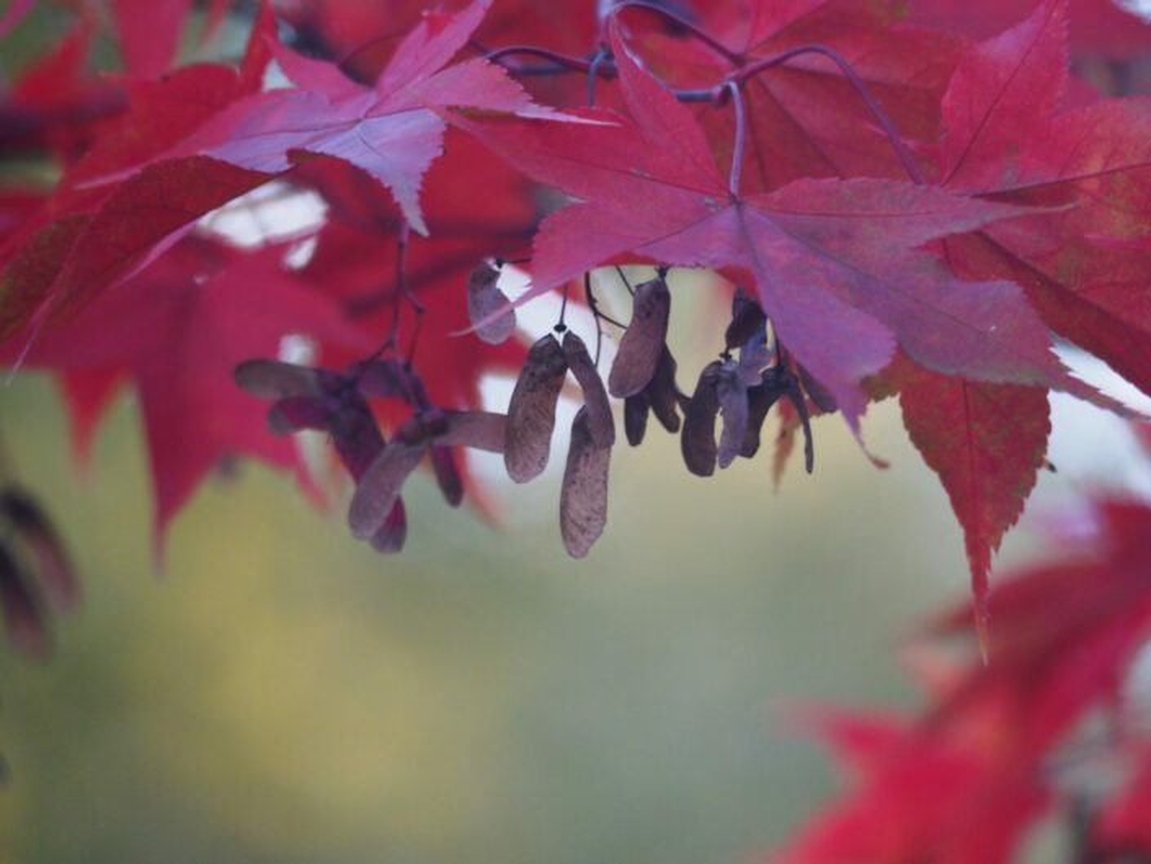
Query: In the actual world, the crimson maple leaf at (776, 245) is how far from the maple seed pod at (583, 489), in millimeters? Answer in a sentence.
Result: The crimson maple leaf at (776, 245) and the maple seed pod at (583, 489) sit about 35 millimeters from each other.
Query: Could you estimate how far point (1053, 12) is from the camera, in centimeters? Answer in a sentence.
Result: The z-distance from the camera to point (1053, 12) is 19.3 centimeters.
